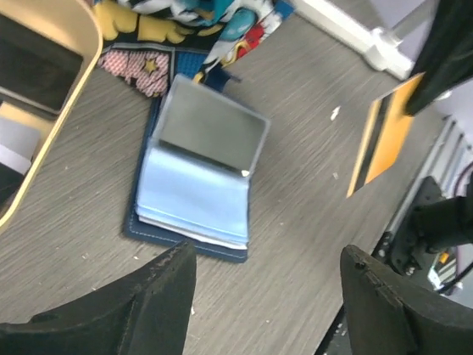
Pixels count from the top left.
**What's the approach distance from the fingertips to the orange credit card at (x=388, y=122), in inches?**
3.9 in

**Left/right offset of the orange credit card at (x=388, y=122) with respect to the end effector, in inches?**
right 2.9 in

